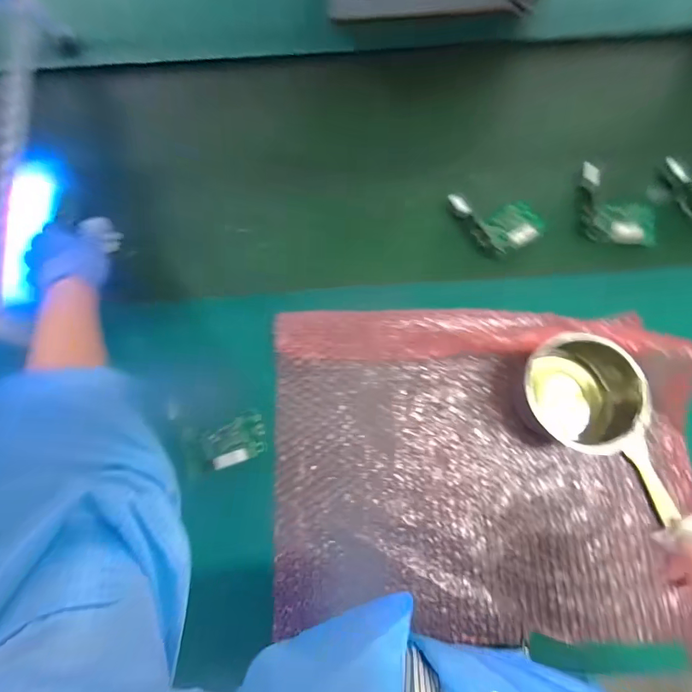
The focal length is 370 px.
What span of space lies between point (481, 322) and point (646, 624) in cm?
36.5

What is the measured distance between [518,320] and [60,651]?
0.48m

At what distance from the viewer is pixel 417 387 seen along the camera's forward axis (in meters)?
0.46

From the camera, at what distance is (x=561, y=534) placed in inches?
16.56

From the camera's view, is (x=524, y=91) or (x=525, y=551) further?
(x=524, y=91)

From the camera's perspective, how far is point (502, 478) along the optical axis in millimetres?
435

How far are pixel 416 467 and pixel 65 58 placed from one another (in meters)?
0.85

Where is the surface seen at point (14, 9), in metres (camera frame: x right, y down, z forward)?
(-0.459, -0.466, 0.513)

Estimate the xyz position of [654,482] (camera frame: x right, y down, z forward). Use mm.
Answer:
(358, 158, 431)

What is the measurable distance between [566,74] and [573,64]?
0.03 metres

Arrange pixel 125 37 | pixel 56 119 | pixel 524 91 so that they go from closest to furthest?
pixel 56 119, pixel 125 37, pixel 524 91

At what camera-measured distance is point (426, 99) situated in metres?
0.70

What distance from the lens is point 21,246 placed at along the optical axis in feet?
1.50

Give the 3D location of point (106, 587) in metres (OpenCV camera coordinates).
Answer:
(-0.134, 0.135, 0.208)

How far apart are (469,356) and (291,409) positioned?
0.23 meters

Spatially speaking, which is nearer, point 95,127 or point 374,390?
point 374,390

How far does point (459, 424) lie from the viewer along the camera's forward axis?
1.489 ft

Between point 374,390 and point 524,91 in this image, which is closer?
point 374,390

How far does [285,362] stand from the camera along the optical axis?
462 mm

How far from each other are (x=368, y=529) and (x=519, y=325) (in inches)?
11.84

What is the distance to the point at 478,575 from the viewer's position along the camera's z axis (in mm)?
409

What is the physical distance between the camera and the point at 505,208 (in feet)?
1.71

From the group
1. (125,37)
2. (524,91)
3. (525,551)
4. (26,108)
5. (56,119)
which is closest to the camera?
(525,551)
